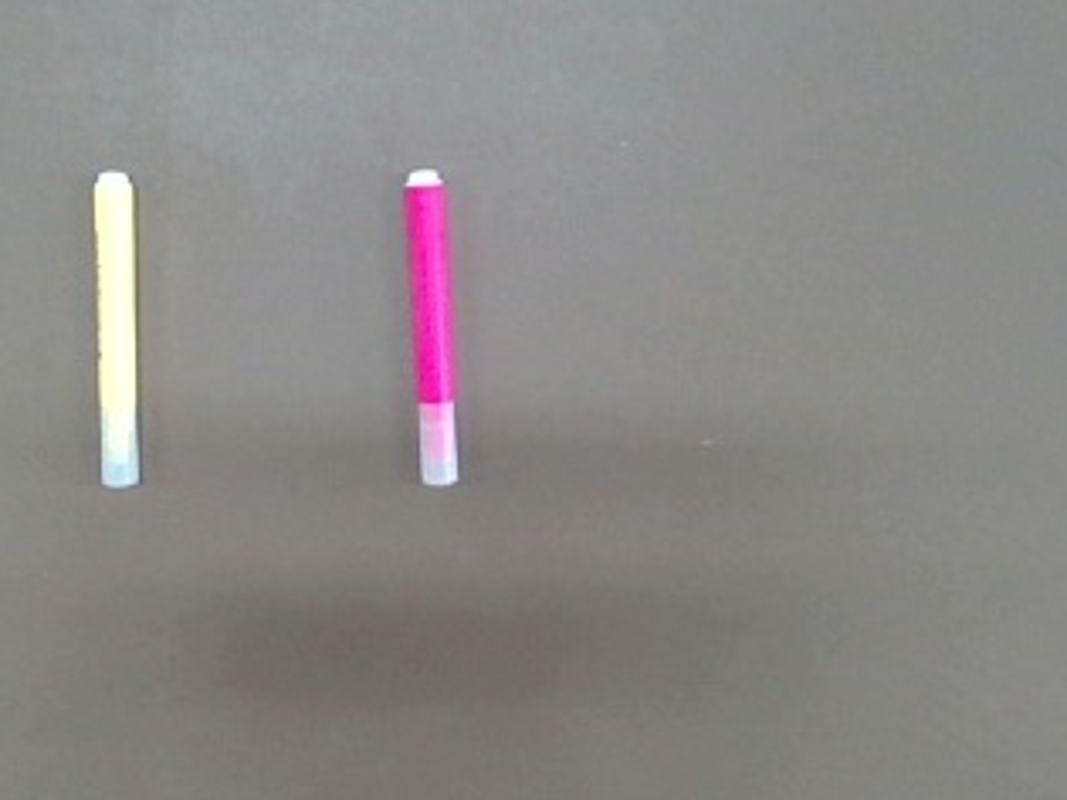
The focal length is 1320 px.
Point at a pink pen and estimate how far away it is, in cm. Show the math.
Location: (421, 194)
Edge pixels: (423, 170), (442, 485)
Apparent span = sqrt((442 - 423)**2 + (485 - 170)**2) = 316 px
Physical span ~ 13.4 cm
Depth = focal length * physical span / apparent span = 1320 * 13.4 / 316 = 56.0 cm
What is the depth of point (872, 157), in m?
0.551
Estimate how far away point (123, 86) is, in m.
0.549
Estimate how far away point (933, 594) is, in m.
0.576
